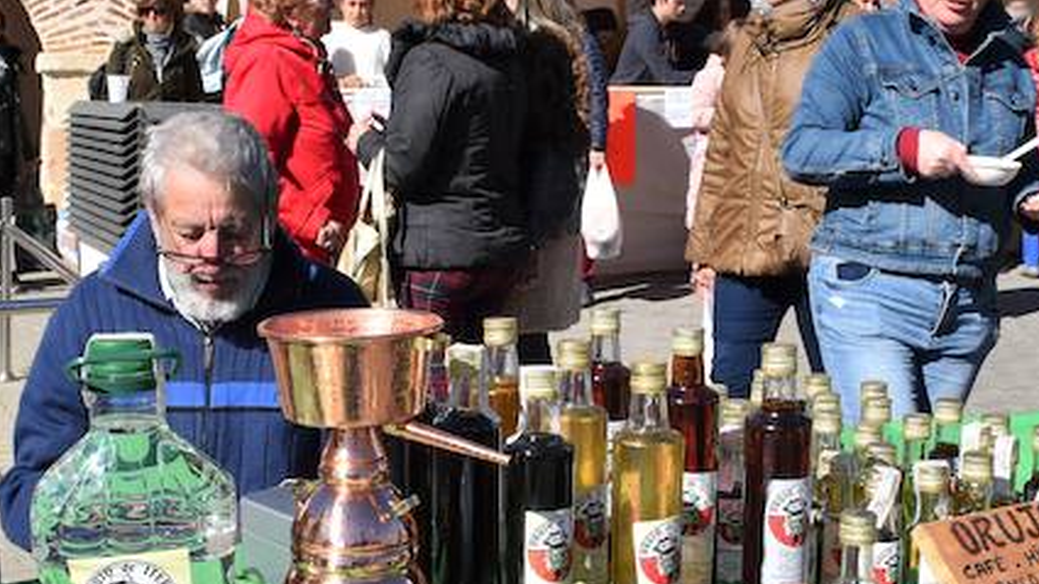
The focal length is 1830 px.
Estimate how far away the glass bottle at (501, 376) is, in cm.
233.4
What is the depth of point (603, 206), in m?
6.160
